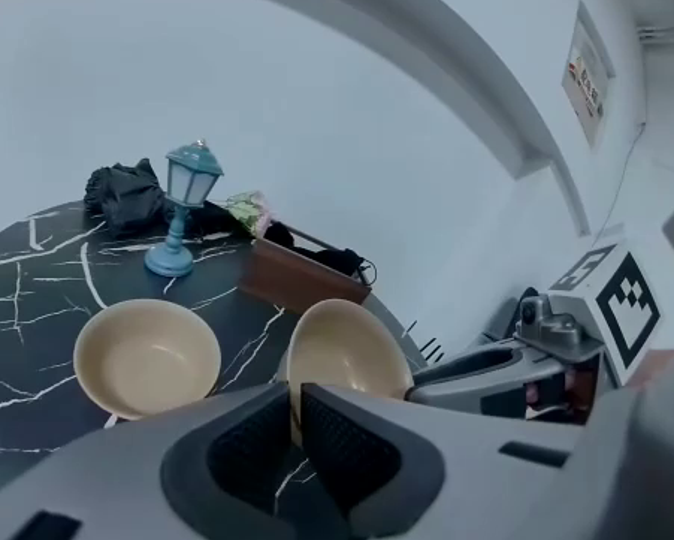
[request] Order the black bag at pixel (121, 195) and pixel (105, 296) by distance to the camera: which is closest?
[reply] Pixel (105, 296)
[request] What's the range from the camera to pixel (148, 229)?
[reply] 315 mm
[request] For this image, determine the depth of the blue lantern lamp at pixel (183, 207).
[reply] 239 mm
[request] What's the range from the camera to pixel (290, 86)?
[reply] 491 mm
[request] depth of the brown wooden box at pixel (302, 271)
[reply] 333 mm
[request] Estimate how far from the lens pixel (206, 275) is.
[reply] 316 mm
[request] what depth is pixel (135, 368) at
[reply] 139 mm
[request] What's the distance from my viewpoint to pixel (129, 395)?
[reply] 120 mm
